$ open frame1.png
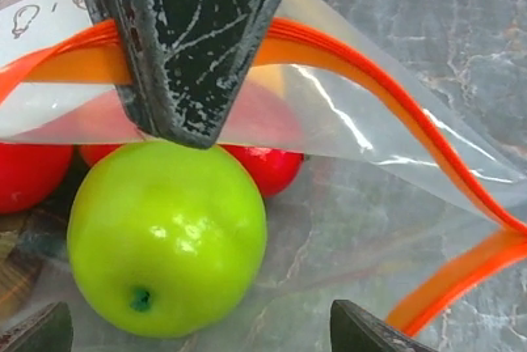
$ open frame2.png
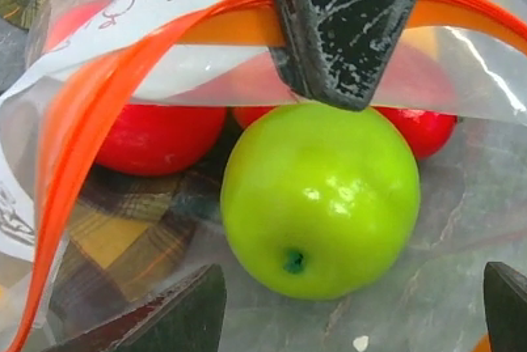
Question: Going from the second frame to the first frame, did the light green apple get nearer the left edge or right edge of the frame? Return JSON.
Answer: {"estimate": "left edge"}

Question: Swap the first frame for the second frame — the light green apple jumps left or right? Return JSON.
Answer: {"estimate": "right"}

